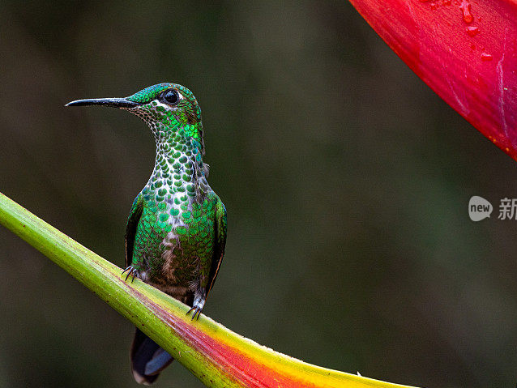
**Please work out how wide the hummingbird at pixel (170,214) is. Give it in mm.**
34 millimeters.

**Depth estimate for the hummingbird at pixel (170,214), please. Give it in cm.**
30.7 centimeters.

